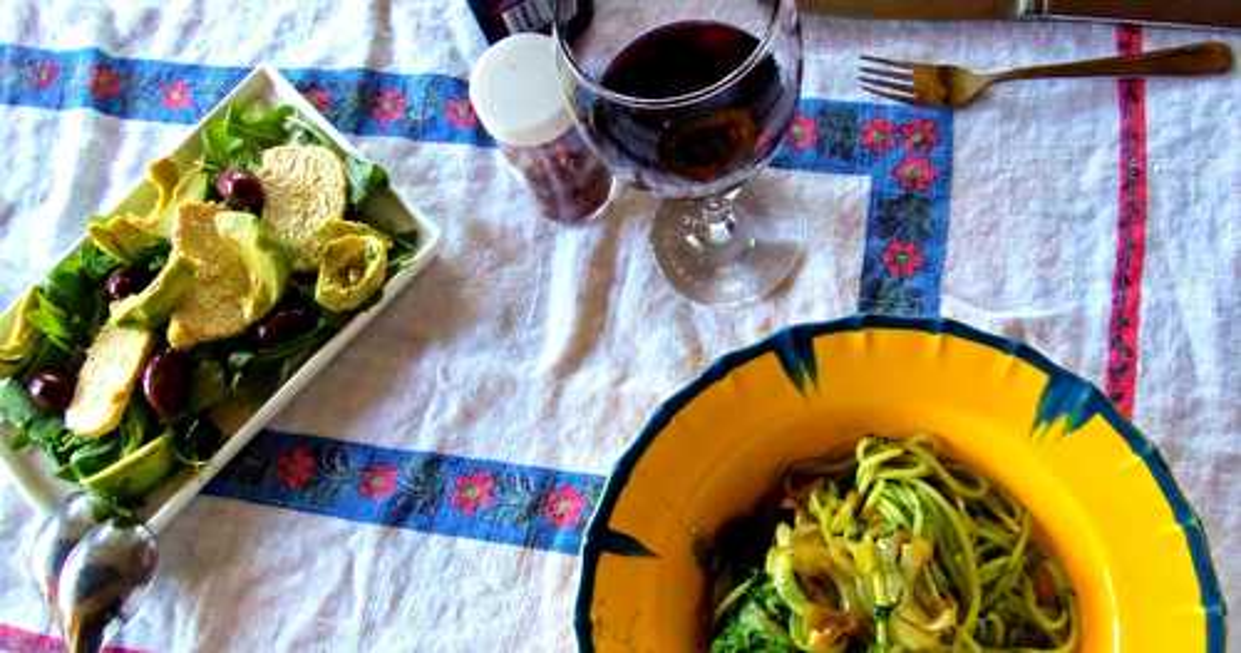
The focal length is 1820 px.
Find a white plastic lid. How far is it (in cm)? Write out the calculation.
Pixel: (519, 90)
Opposite edges: (507, 38), (532, 145)
Span in pixels = √((532 − 507)² + (145 − 38)²) = 110 px
Physical span ≈ 4.8 cm
Depth = focal length × physical span / span in pixels = 1820 × 4.8 / 110 = 79.4 cm
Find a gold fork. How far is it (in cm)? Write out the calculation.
Pixel: (974, 83)
Opposite edges: (860, 83), (1232, 58)
Span in pixels = √((1232 − 860)² + (83 − 58)²) = 373 px
Physical span ≈ 16.7 cm
Depth = focal length × physical span / span in pixels = 1820 × 16.7 / 373 = 81.5 cm
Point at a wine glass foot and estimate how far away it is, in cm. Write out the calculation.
Pixel: (725, 249)
Opposite edges: (651, 247), (800, 252)
Span in pixels = √((800 − 651)² + (252 − 247)²) = 149 px
Physical span ≈ 6.7 cm
Depth = focal length × physical span / span in pixels = 1820 × 6.7 / 149 = 81.8 cm
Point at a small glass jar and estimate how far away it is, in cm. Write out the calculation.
Pixel: (539, 127)
Opposite edges: (495, 45), (586, 219)
Span in pixels = √((586 − 495)² + (219 − 45)²) = 196 px
Physical span ≈ 8.7 cm
Depth = focal length × physical span / span in pixels = 1820 × 8.7 / 196 = 80.8 cm
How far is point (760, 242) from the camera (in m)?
0.817
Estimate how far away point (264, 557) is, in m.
0.793
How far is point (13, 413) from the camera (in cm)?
80.5
